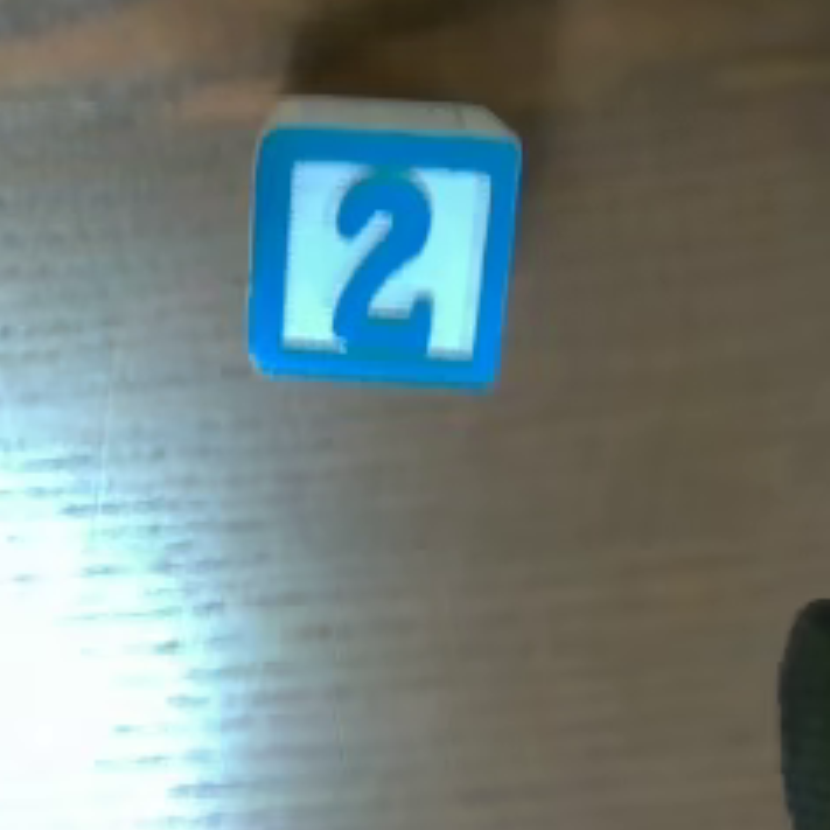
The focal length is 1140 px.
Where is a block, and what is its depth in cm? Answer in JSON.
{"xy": [383, 173], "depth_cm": 12.6}
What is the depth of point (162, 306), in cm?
16.2
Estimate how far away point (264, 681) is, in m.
0.178
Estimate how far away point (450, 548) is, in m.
0.172
